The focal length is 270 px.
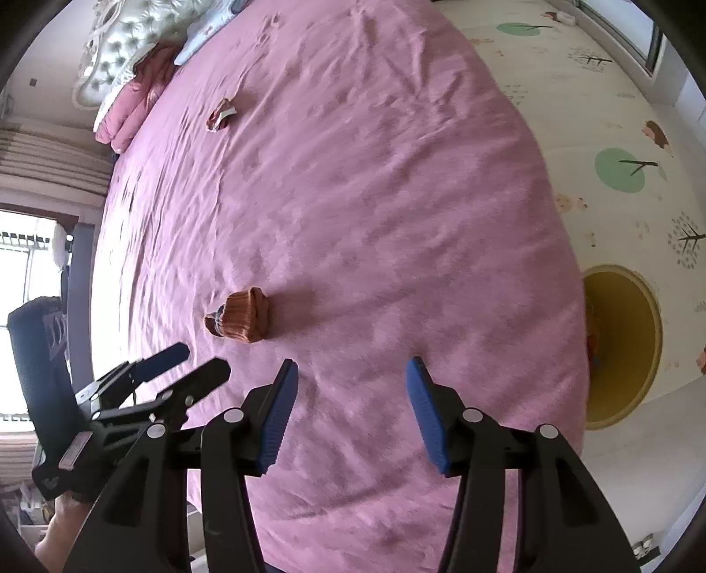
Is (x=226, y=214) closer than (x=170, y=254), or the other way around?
(x=226, y=214)

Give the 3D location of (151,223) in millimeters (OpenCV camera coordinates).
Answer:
(-481, -175, 503)

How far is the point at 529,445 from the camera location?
64 millimetres

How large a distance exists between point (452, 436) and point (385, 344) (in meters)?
0.14

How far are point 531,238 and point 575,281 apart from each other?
0.05 meters

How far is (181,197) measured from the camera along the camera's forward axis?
42.1cm

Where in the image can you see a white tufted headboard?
(123,49)

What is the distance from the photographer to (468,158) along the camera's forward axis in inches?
7.58

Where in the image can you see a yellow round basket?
[622,344]

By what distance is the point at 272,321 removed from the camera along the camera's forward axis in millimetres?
269

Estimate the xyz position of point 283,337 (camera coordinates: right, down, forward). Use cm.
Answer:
(-6.8, 4.1, 26.1)

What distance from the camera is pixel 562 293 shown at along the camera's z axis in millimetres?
159

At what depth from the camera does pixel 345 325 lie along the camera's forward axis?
0.755ft

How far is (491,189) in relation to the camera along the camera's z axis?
184 millimetres

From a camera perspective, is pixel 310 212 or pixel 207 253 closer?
pixel 310 212

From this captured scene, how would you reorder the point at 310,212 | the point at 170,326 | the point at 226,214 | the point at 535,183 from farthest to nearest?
the point at 170,326
the point at 226,214
the point at 310,212
the point at 535,183

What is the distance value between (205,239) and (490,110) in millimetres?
394

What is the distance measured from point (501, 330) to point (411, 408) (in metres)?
0.09

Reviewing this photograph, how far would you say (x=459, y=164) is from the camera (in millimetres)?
196
